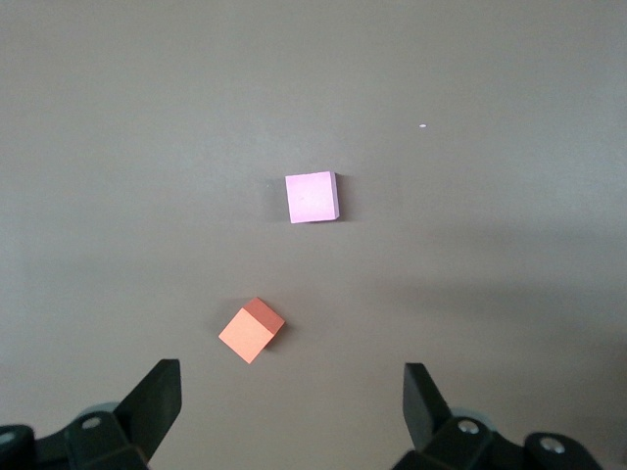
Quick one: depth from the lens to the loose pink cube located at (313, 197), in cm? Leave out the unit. 50
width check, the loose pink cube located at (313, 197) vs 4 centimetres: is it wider yes
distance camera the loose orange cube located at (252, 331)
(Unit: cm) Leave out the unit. 53
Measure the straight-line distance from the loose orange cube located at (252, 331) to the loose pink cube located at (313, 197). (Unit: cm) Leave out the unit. 21
